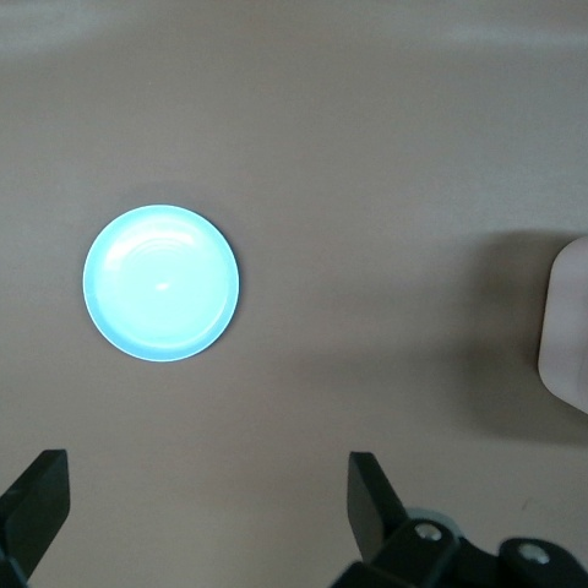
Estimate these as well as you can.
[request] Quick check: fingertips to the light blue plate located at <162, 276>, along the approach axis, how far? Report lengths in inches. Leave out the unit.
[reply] 16.3
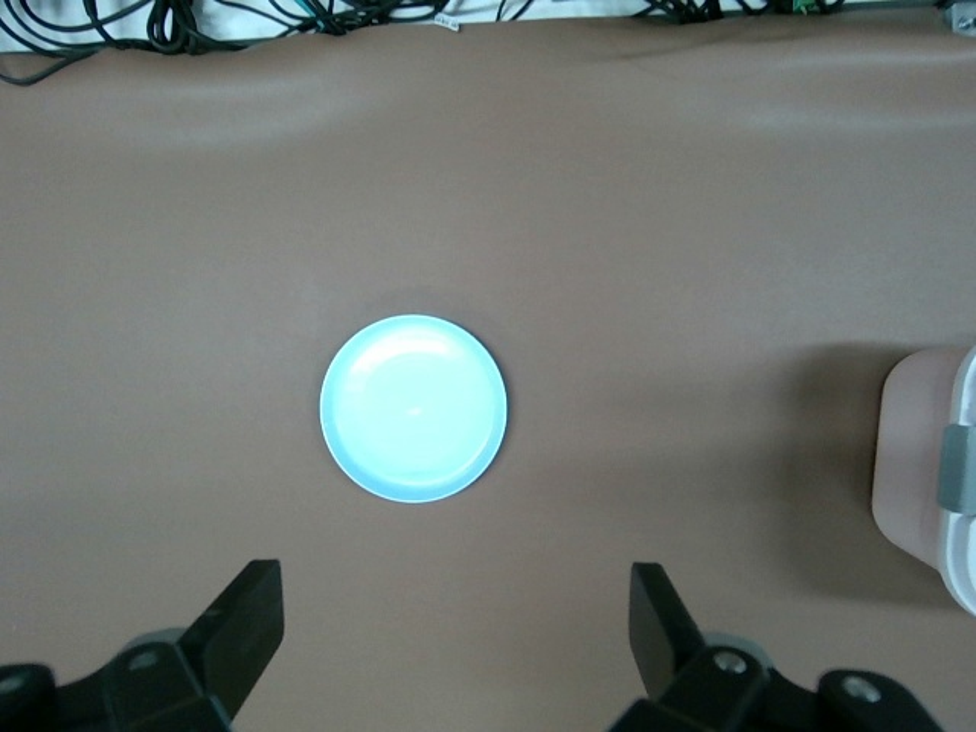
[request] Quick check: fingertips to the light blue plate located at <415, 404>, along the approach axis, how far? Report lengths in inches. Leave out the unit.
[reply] 16.9
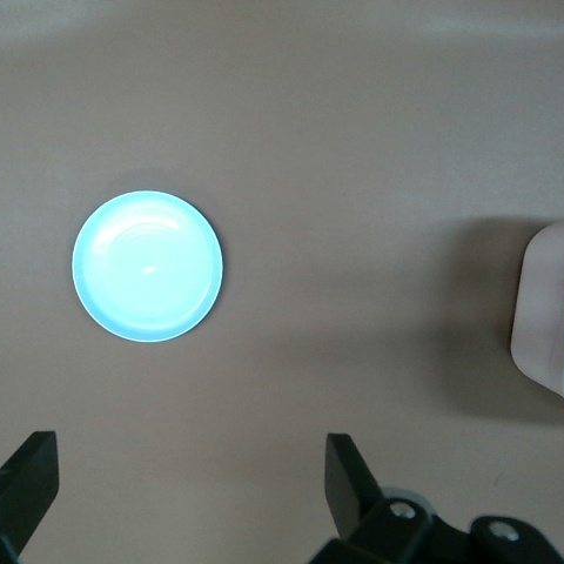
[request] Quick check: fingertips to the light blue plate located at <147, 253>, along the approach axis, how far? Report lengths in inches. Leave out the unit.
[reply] 16.1
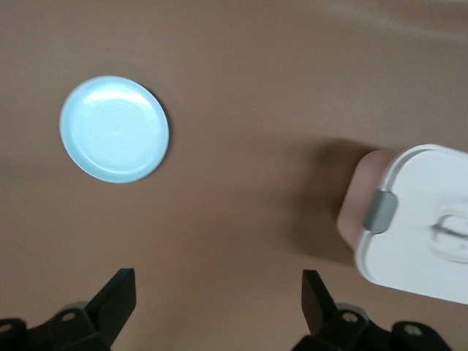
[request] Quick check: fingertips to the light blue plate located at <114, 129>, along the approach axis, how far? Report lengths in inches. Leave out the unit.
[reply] 14.1
